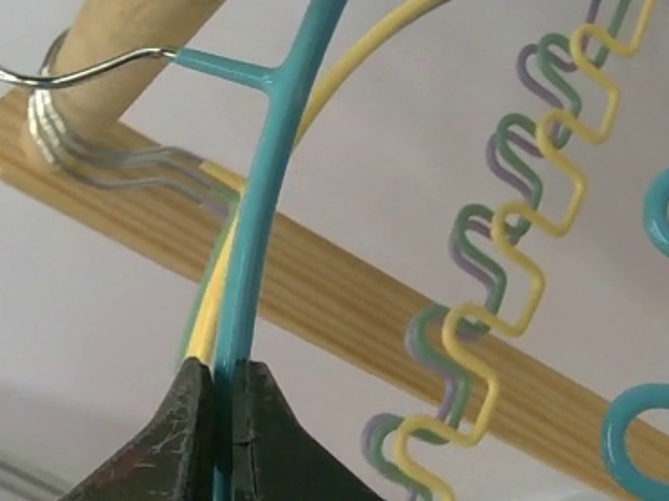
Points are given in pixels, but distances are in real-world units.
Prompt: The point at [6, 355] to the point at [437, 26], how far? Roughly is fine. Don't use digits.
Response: fifty-four centimetres

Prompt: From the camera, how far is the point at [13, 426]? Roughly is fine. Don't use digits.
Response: eighty-five centimetres

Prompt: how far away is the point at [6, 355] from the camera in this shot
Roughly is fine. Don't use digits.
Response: seventy-six centimetres

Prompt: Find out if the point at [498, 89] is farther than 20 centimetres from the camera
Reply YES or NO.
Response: YES

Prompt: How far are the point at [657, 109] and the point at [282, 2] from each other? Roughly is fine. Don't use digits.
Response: twenty-three centimetres

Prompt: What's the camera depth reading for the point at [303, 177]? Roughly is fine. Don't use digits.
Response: fifty-five centimetres

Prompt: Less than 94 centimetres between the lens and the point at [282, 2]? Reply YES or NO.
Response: YES

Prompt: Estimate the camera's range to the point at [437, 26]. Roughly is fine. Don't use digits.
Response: forty-six centimetres

